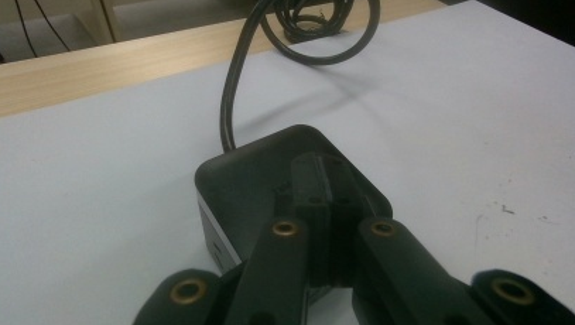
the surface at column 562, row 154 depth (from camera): 24.2 centimeters
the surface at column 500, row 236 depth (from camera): 18.3 centimeters
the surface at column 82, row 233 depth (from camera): 15.2 centimeters
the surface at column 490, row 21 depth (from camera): 39.9 centimeters
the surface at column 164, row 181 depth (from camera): 17.7 centimeters
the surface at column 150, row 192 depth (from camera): 17.1 centimeters
